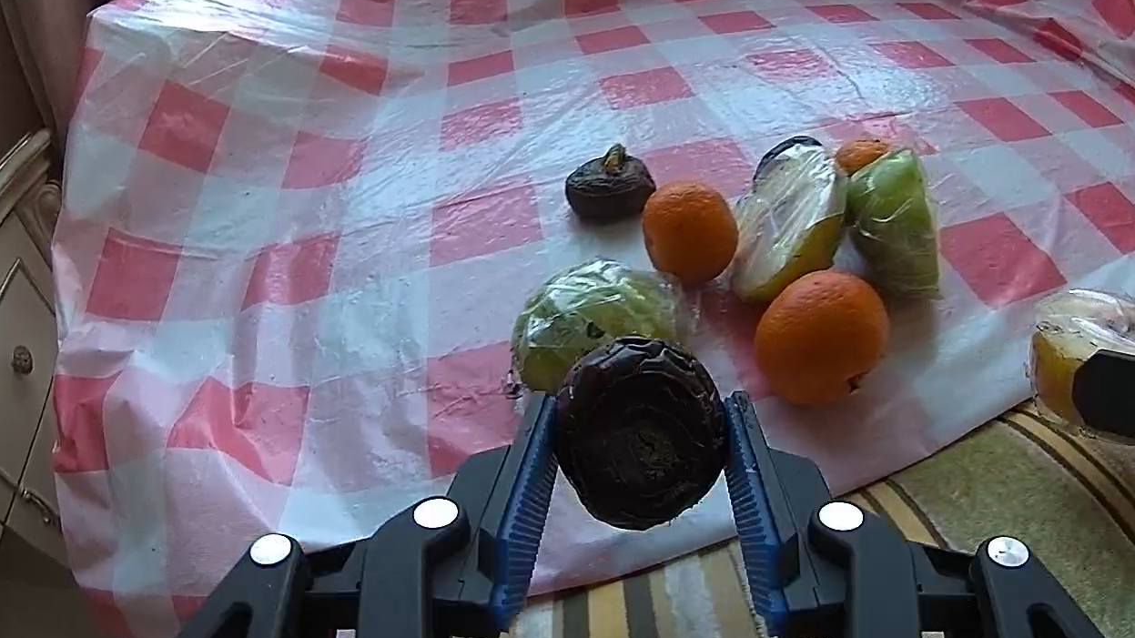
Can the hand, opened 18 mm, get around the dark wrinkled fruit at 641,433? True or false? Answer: False
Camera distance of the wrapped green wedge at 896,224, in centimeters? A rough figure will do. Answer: The wrapped green wedge at 896,224 sits about 18 cm away.
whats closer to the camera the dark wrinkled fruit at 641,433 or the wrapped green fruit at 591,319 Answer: Looks like the dark wrinkled fruit.
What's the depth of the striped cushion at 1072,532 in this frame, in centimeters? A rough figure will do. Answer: That's 11 cm.
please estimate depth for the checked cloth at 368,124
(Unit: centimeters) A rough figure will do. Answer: I'd estimate 37 cm.
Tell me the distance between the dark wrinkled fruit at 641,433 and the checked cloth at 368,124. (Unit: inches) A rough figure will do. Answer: Just about 14 in.
